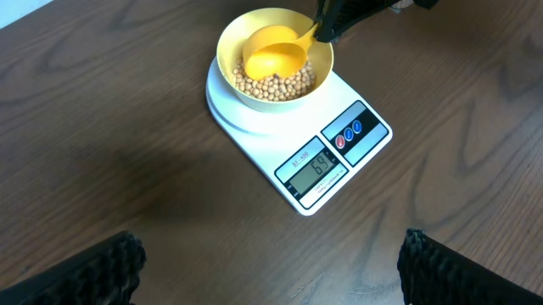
To line the hand up with the pale yellow bowl seen at 263,17, how far left or right, and how far up or down? Measure in cm. Number only. Positive means left and up. +1.1, +7.3
Is the yellow scoop seen at 274,47 within 2cm of the gripper's line of approach? (yes/no) No.
Project the fingertip-to-scale seen at 310,145 vector onto the approach axis: how long is it? Measure in cm. Number only. 21.2
left or right of the gripper, the scale seen at 310,145? right
What left-right shift would put the TCP in line with the display seen at 317,168? Measure in cm. Number only. Use signs: + is left. -4.9
